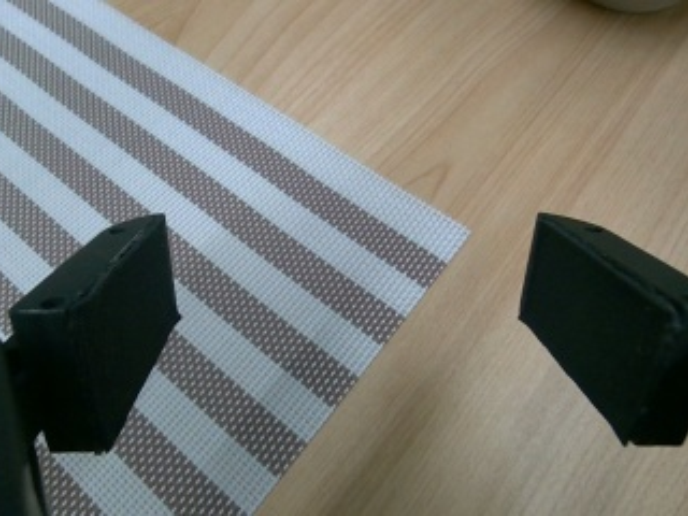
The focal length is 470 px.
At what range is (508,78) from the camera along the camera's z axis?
18.4 centimetres

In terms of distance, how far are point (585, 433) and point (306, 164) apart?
4.63 inches

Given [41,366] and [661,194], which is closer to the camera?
[41,366]

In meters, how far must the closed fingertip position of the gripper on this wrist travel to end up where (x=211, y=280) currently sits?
0.056

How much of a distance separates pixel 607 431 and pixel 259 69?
170 millimetres

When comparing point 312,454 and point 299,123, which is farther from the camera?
point 299,123

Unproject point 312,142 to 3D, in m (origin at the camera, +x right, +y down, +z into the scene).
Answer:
(-0.011, -0.041, 0.168)

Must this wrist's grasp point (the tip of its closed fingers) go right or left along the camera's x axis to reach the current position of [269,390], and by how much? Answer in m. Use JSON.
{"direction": "left", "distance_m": 0.021}

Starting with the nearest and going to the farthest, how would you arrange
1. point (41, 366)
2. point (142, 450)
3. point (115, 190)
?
1. point (41, 366)
2. point (142, 450)
3. point (115, 190)

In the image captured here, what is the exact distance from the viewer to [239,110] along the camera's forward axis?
17.4 centimetres

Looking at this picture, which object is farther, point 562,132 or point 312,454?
point 562,132

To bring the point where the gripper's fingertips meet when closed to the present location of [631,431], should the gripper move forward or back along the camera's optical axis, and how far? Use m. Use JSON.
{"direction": "back", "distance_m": 0.033}

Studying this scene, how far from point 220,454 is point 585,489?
96mm

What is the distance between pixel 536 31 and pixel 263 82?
11.5cm

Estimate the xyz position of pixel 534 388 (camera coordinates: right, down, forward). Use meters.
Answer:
(0.053, 0.037, 0.133)

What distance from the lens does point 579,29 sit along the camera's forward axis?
19.7cm

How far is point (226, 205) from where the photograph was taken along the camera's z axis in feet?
0.510

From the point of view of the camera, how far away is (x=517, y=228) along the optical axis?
0.155m

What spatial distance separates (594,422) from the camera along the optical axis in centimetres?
13.0

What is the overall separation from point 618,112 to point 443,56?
6.8 centimetres

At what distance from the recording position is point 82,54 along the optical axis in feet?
0.608

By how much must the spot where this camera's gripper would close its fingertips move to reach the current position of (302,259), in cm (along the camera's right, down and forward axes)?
(-1.3, 0.5, 4.0)

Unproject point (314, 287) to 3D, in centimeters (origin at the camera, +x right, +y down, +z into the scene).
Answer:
(-0.9, 0.9, 14.4)

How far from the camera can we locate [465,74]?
0.606 feet

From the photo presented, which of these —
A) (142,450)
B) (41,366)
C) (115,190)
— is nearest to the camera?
(41,366)

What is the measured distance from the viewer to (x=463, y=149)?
168mm

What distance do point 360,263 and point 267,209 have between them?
0.036 meters
